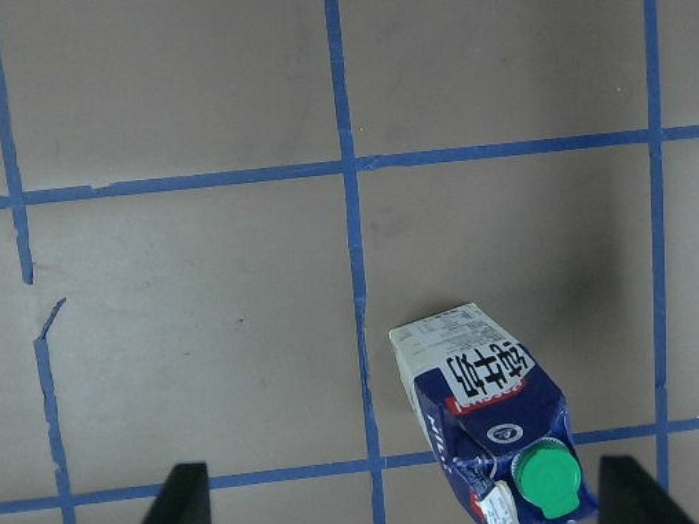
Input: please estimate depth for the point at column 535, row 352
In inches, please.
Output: Approximately 20in
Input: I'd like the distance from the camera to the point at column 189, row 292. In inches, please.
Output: Approximately 19in
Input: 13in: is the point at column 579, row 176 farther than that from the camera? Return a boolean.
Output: True
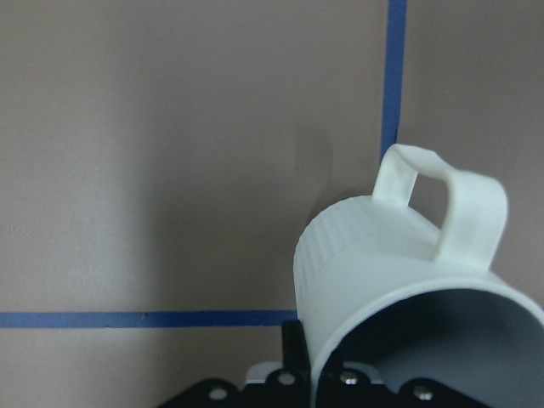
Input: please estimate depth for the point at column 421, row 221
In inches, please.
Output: Approximately 7in
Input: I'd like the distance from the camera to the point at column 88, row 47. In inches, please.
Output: Approximately 8in
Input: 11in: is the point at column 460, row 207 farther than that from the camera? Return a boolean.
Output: False
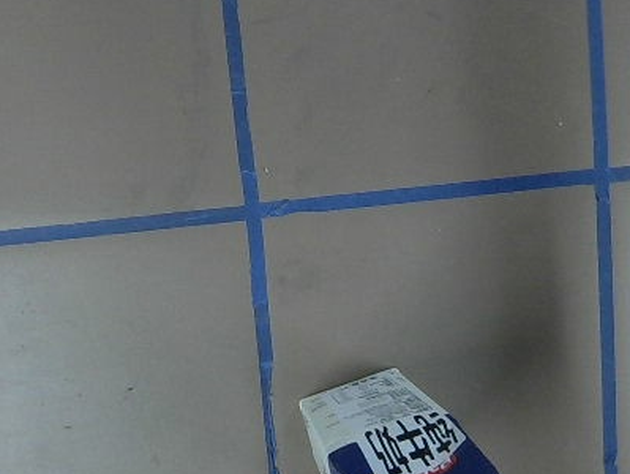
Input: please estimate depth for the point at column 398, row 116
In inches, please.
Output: Approximately 19in
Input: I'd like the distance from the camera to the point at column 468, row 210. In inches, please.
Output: Approximately 20in
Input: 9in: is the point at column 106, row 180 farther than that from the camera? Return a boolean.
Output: True
